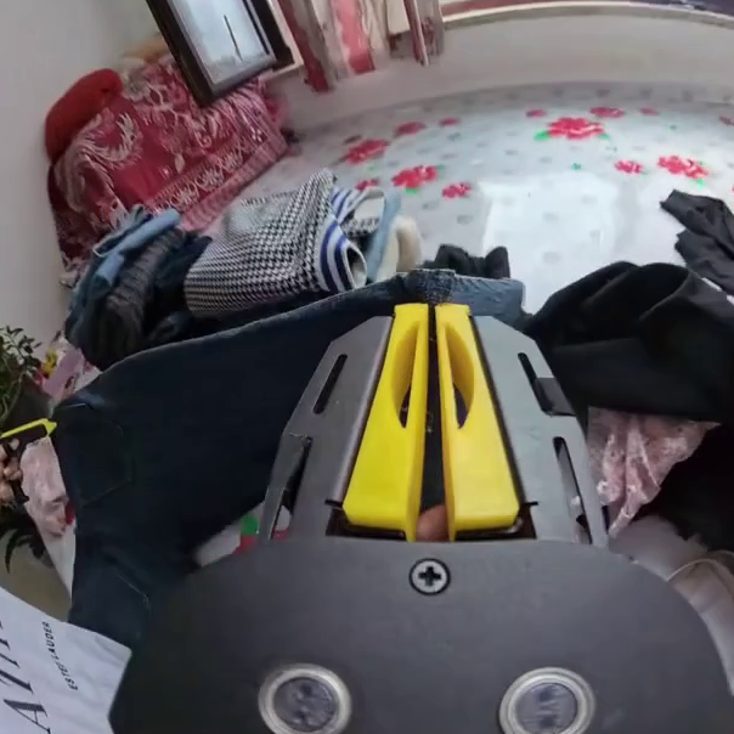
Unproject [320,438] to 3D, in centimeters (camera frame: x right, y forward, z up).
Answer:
(-1.1, 7.9, -1.6)

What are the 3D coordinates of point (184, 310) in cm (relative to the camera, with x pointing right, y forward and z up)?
(-39.5, 67.7, 10.8)

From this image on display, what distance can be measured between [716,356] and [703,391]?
3.6 cm

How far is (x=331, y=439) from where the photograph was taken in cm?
7.8

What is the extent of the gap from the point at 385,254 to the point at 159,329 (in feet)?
1.771

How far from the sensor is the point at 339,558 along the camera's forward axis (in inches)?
2.09

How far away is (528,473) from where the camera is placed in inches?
2.53

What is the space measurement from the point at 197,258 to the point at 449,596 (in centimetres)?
81.3

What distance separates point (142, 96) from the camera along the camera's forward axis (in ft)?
2.904

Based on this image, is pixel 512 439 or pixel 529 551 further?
pixel 512 439

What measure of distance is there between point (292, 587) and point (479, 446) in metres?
0.047

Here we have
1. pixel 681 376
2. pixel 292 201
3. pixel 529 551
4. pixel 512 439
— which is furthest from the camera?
pixel 292 201

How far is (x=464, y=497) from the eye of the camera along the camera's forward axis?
64 mm

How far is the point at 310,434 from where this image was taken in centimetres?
8.0

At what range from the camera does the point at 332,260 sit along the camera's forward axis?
0.401 metres

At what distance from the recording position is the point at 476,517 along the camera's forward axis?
6.1cm

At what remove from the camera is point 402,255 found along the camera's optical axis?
51.4 centimetres

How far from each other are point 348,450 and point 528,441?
0.040 metres

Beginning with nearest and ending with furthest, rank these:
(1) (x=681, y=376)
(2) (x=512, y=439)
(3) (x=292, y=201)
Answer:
1. (2) (x=512, y=439)
2. (1) (x=681, y=376)
3. (3) (x=292, y=201)

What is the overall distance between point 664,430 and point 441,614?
1.129 ft

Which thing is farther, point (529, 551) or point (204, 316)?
point (204, 316)

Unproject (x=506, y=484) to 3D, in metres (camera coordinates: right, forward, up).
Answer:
(0.027, 0.064, -0.025)
